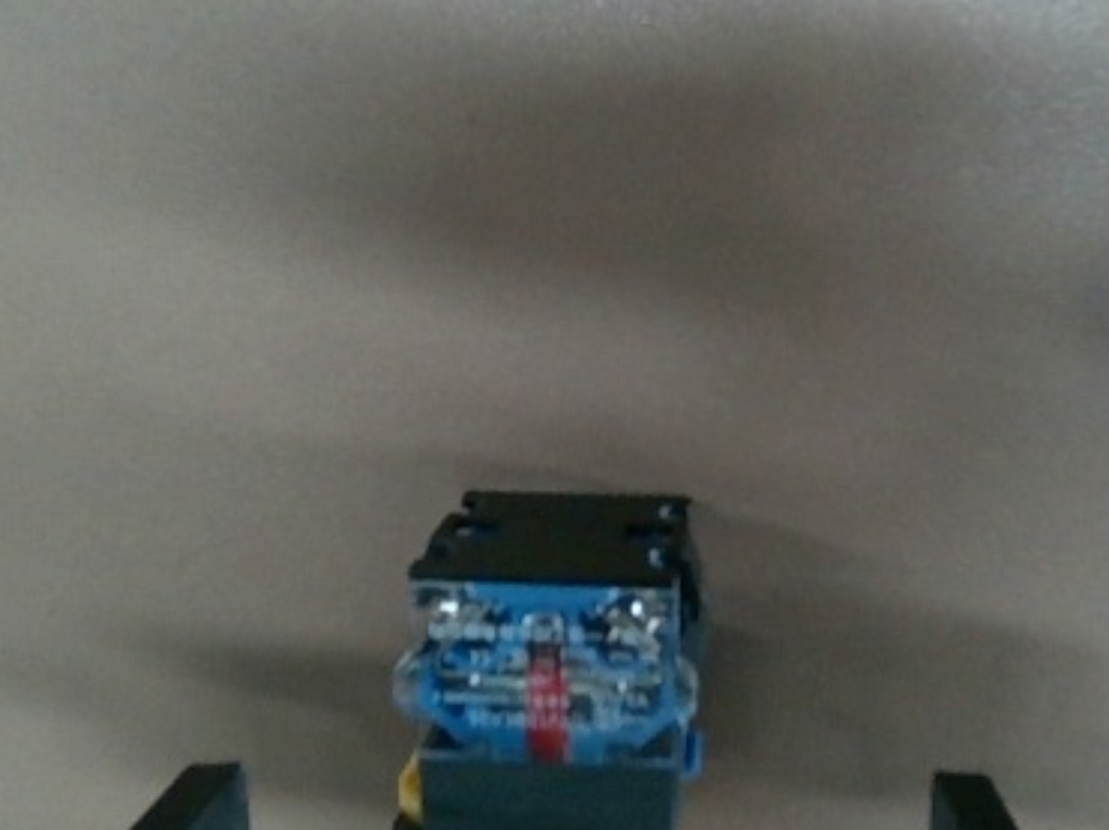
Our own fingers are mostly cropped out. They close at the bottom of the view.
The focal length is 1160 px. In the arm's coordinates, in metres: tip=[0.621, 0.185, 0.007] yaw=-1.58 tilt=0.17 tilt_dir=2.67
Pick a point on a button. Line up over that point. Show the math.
Button: at (550, 807)
Spot straight below the gripper: (599, 798)
Offset right in the image ~ -0.003 m
Offset up in the image ~ 0.011 m
Image right, in the arm's axes = (cos(yaw), sin(yaw)) = (cos(-1.58), sin(-1.58)) = (-0.009, -1.000)
Image up, in the arm's axes = (-sin(yaw), cos(yaw)) = (1.000, -0.009)
Move = offset right * image right + offset up * image up = -0.003 * (-0.009, -1.000) + 0.011 * (1.000, -0.009) = (0.011, 0.003) m
Target = tip + move = (0.621, 0.185) + (0.011, 0.003) = (0.632, 0.188) m
Distance to move = sqrt(0.011**2 + 0.003**2) = 0.011 m
Lined up already (within 0.02 m)? 0.011 < 0.02, so yes
